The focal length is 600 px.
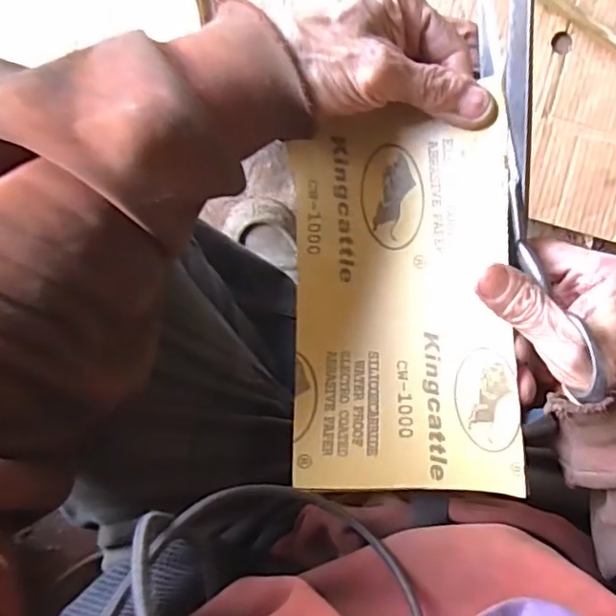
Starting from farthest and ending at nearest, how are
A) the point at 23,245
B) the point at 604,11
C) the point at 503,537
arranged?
the point at 604,11, the point at 503,537, the point at 23,245

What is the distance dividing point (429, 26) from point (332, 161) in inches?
3.71

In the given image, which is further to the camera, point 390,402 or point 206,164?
point 390,402

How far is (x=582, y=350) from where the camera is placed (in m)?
0.27

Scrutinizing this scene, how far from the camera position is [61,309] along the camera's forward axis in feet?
0.90

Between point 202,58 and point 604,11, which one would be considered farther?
point 604,11

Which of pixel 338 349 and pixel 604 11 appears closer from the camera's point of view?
pixel 338 349

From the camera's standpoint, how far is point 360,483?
0.34m

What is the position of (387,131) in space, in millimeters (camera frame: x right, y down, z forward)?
(48, -100, 334)

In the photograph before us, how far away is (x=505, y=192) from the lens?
0.30 meters

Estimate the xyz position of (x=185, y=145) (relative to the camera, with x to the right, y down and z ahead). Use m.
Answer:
(-0.050, -0.071, 0.274)

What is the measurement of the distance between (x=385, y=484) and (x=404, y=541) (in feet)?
0.11

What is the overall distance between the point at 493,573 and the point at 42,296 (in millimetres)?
246

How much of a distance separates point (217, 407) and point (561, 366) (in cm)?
22.7

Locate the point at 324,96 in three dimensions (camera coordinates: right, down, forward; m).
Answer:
(0.011, -0.103, 0.291)

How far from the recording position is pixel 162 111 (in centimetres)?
27.0

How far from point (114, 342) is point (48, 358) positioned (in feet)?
0.11

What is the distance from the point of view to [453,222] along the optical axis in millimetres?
317

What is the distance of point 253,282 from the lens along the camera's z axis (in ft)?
1.67

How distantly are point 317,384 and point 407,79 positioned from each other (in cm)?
17.9

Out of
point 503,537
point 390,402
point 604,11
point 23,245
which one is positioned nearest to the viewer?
point 23,245

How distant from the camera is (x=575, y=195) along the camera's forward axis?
0.60 m

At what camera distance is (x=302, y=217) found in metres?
0.37
